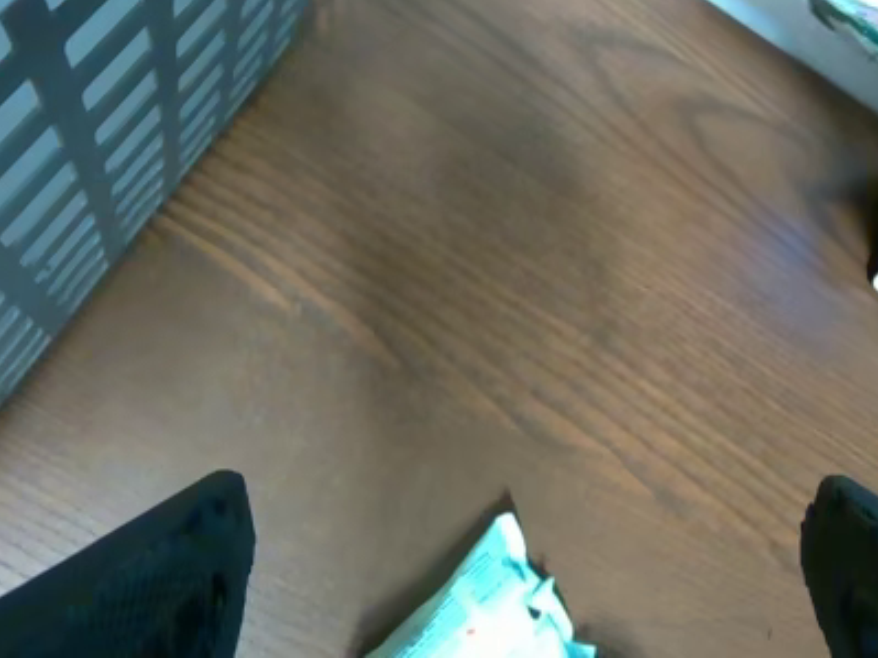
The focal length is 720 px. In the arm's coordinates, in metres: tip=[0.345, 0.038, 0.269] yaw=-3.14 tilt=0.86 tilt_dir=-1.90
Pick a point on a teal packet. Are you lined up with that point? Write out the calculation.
Teal packet: pixel (494, 617)
Spot straight below the gripper: (309, 514)
Error right in the image ≈ 0.084 m
Error up in the image ≈ -0.044 m
Image right, in the arm's axes = (cos(yaw), sin(yaw)) = (cos(-3.14), sin(-3.14)) = (-1.000, -0.002)
Image up, in the arm's axes = (-sin(yaw), cos(yaw)) = (0.002, -1.000)
Move = error right · image right + error up · image up = 0.084 · (-1.000, -0.002) + (-0.044) · (0.002, -1.000) = (-0.084, 0.044) m
Target = tip + move = (0.345, 0.038) + (-0.084, 0.044) = (0.261, 0.082) m
Length of the move = √((-0.084)² + 0.044²) = 0.095 m
Lined up (within 0.02 m)? 0.095 ≥ 0.02, so no
